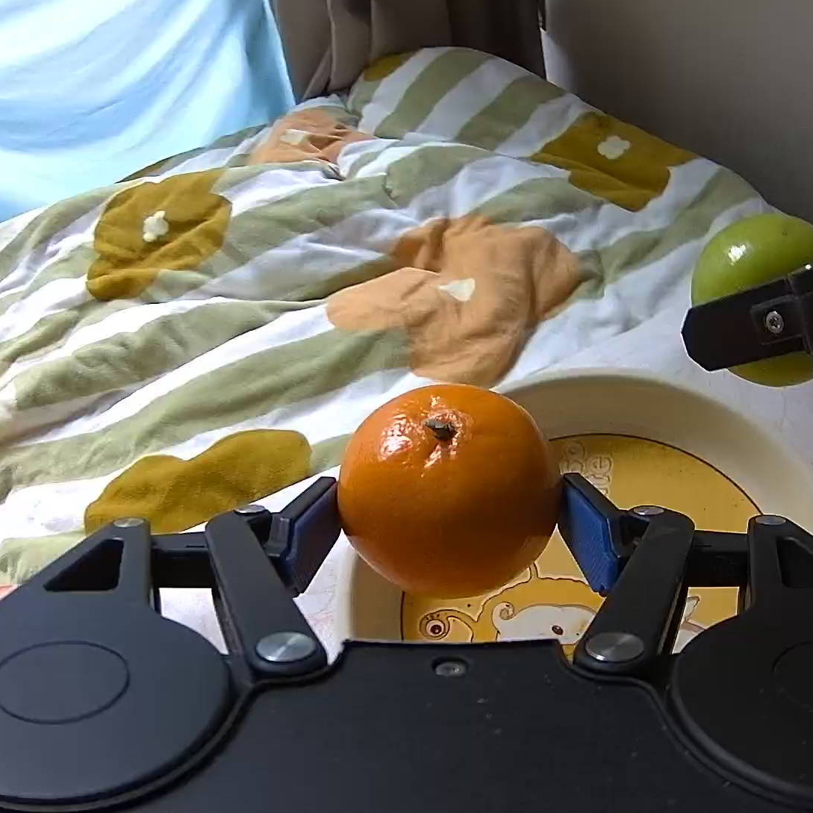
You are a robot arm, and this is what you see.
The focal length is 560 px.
If this photo were printed on clear film and viewed from the front, would the green apple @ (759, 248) be on the right or left of the small orange fruit @ (449, 477)? Answer: right
If a laser pointer's dot moved from the green apple to the small orange fruit @ (449, 477) on a screen displaying this picture, would it travel right or left? Answer: left
